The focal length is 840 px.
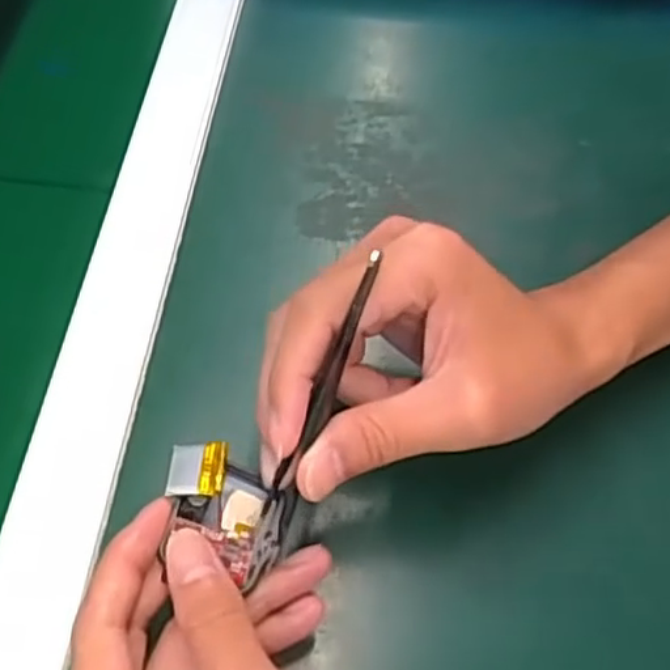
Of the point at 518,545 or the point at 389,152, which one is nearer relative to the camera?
the point at 518,545

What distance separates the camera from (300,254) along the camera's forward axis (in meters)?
0.421

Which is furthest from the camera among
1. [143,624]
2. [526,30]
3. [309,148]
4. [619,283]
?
[526,30]

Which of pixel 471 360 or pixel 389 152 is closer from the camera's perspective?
pixel 471 360

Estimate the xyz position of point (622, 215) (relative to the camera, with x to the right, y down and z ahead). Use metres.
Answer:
(0.146, -0.062, 0.439)

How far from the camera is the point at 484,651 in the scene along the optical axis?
13.35 inches

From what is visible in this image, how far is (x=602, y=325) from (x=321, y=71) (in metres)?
0.238

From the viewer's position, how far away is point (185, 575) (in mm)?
281

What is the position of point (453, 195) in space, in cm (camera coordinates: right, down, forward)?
(6.2, -7.4, 44.0)

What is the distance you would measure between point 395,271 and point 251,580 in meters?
0.118

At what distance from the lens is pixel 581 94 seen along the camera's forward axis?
1.577ft

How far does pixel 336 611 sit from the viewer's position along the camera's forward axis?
0.340 m

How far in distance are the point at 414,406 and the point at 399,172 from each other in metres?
0.190

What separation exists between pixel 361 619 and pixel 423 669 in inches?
1.10

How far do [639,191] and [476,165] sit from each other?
0.083m

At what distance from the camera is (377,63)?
1.595 feet

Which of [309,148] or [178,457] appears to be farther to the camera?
[309,148]

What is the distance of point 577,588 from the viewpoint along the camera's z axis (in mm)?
354

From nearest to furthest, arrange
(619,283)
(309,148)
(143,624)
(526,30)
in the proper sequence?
(143,624) → (619,283) → (309,148) → (526,30)

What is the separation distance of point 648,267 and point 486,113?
16.3cm

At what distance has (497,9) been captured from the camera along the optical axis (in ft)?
1.739

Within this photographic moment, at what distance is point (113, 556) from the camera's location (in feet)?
0.918

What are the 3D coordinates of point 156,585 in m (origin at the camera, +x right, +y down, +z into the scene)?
(-0.062, 0.086, 0.296)
